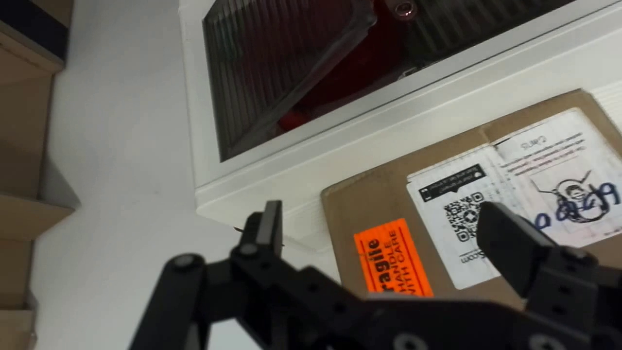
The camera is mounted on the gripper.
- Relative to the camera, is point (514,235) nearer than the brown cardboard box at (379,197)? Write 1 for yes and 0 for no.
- 1
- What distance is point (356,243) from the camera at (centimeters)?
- It's roughly 32.7 centimeters from the lens.
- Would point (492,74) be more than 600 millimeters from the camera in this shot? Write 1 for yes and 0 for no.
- 0
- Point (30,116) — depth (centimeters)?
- It's about 103.2 centimeters away.
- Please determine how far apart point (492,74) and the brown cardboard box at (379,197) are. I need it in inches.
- Approximately 5.5 inches.
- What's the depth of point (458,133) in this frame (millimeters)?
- Close to 333 millimeters.
